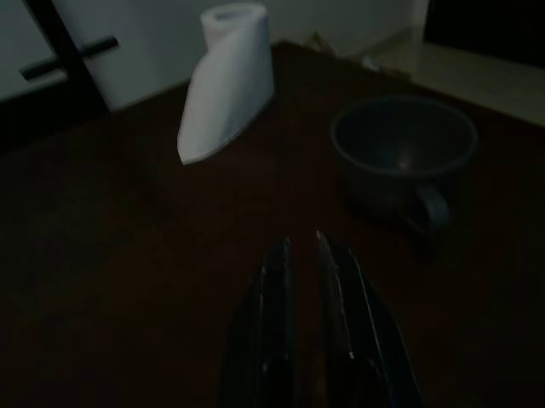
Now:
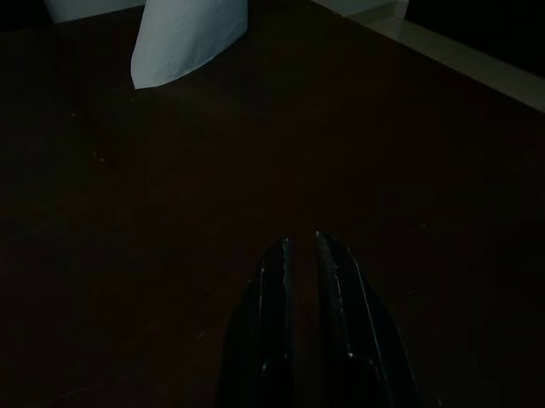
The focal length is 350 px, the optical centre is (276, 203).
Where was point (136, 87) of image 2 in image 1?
[183, 162]
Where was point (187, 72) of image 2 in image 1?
[226, 140]
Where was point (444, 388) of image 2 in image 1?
out of view
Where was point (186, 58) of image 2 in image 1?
[224, 128]
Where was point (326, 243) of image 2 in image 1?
on the gripper
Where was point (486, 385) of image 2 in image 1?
out of view
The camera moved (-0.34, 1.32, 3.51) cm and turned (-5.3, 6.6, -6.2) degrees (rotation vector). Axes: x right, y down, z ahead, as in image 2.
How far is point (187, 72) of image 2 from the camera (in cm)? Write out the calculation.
Same point in image 1: (226, 140)
Lens distortion: small
Without the rotation = (226, 140) rotated by (5.3, -6.6, 6.2) degrees = (192, 97)
Shift in y = 97 − 72 = 25 px
Pixels from centre = 97 − 203 = -106 px
Depth = (focal length × move down − pixels from centre × move ahead) ÷ shift = (350 × 1.32 − (-106) × 3.51) ÷ 25 = (462 − (-372.06)) ÷ 25 = 834.06 ÷ 25 = 33.4 cm
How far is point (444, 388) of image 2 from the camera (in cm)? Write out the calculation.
Same point in image 1: out of view, so can't triangulate
Depth by eye ≈ 14.1 cm
